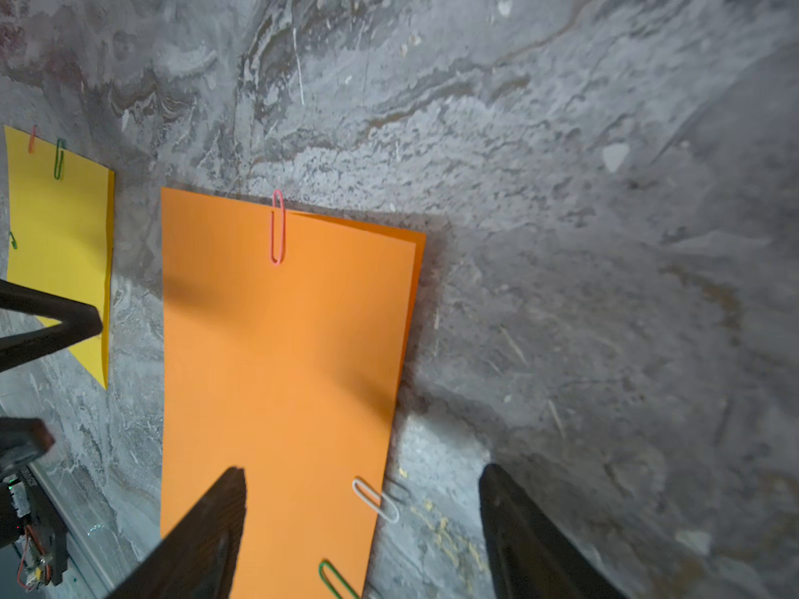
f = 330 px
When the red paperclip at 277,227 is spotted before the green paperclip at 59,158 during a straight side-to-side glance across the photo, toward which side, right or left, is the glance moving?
Left.

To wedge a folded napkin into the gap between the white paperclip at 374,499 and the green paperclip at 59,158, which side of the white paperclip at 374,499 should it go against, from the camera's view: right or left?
Left.

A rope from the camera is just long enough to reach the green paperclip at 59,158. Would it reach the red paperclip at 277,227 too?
Yes.

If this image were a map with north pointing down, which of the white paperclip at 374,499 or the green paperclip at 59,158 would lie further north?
The white paperclip.

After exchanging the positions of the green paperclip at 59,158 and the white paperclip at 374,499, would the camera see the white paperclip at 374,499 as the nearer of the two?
No.

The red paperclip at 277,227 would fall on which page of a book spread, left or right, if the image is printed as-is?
Left.

